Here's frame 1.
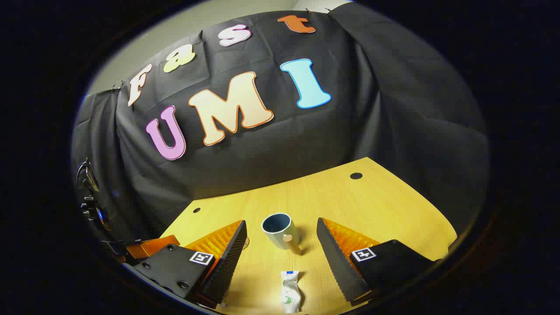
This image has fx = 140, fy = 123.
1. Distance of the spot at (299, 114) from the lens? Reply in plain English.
The z-distance from the camera to the spot at (299, 114) is 24.6 inches.
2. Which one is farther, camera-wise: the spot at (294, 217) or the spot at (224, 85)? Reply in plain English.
Between the spot at (294, 217) and the spot at (224, 85), the object deeper in the scene is the spot at (224, 85).
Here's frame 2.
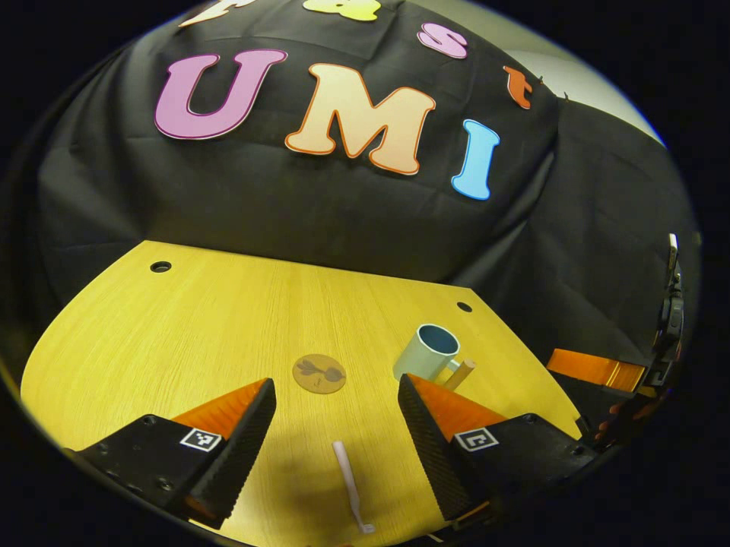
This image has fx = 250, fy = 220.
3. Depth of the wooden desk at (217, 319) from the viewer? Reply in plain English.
The depth of the wooden desk at (217, 319) is 15.0 inches.
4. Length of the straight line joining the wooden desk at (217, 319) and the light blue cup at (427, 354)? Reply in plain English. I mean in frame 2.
Straight-line distance, the wooden desk at (217, 319) to the light blue cup at (427, 354): 14.5 inches.
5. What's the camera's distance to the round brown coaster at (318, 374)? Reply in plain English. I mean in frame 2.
The camera depth at the round brown coaster at (318, 374) is 13.9 inches.
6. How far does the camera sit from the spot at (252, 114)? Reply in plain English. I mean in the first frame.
The picture puts the spot at (252, 114) at a depth of 24.3 inches.
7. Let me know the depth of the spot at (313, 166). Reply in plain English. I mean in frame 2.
The depth of the spot at (313, 166) is 20.4 inches.
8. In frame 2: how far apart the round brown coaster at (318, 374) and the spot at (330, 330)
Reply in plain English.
A string stretched from the round brown coaster at (318, 374) to the spot at (330, 330) would measure 4.9 inches.
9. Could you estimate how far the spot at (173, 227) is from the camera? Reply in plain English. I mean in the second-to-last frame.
Along the camera's viewing axis, the spot at (173, 227) is 20.8 inches out.
